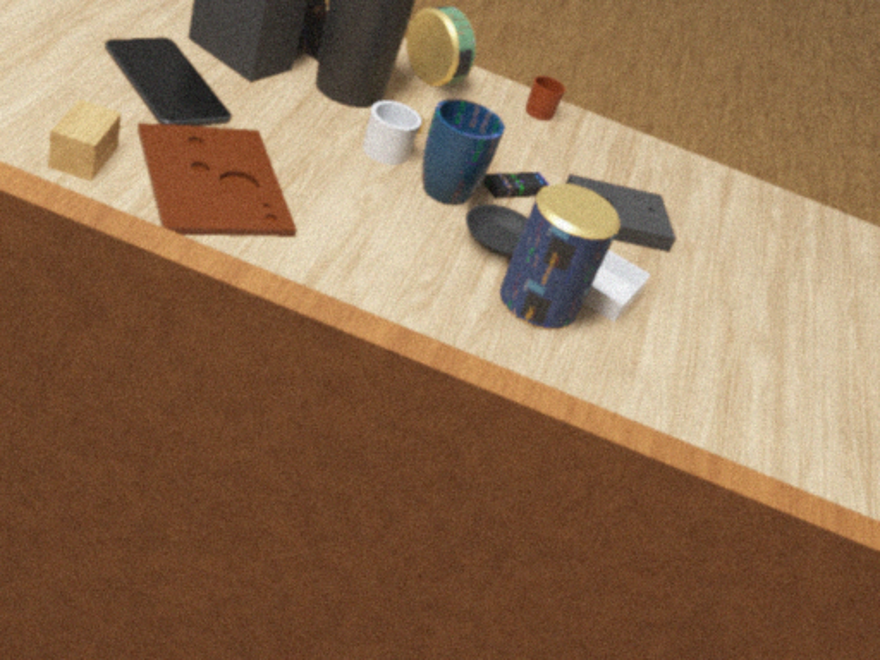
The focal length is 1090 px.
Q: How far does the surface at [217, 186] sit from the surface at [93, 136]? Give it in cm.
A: 11
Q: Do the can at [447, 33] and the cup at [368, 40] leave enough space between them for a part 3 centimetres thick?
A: Yes
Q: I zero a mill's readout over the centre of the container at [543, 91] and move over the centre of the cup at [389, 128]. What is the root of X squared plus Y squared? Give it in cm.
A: 24
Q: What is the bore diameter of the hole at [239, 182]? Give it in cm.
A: 4
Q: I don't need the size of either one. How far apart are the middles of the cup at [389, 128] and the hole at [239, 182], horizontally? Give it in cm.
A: 19
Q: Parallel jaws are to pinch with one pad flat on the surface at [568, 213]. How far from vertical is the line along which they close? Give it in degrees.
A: 2
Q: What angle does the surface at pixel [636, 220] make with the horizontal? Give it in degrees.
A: 1
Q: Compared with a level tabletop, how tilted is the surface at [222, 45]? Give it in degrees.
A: 90
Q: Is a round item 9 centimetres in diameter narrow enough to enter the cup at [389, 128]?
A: No
